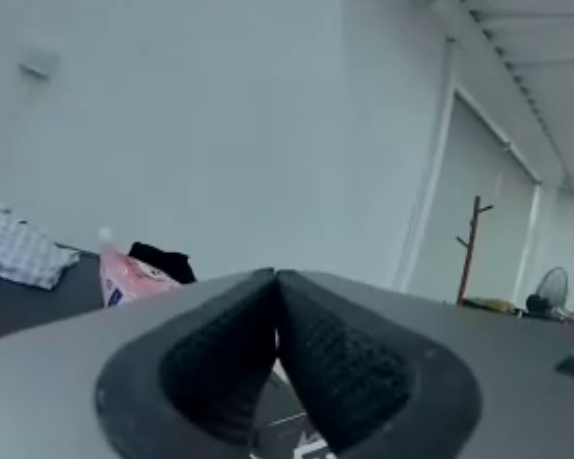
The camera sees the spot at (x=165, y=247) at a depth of 116 cm.
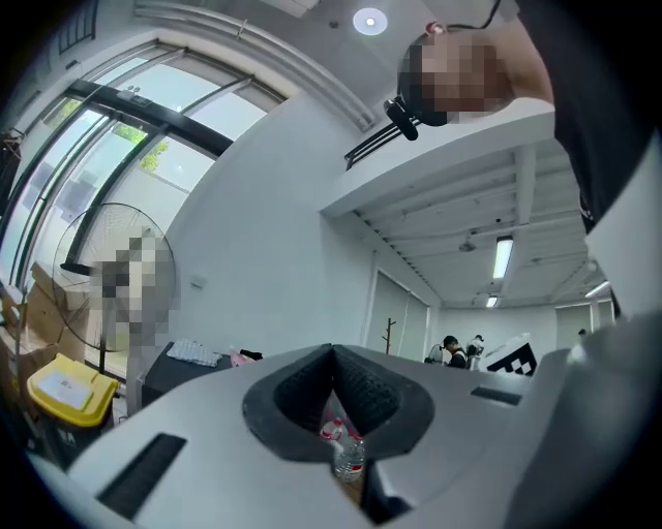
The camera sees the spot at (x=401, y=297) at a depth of 341 cm.
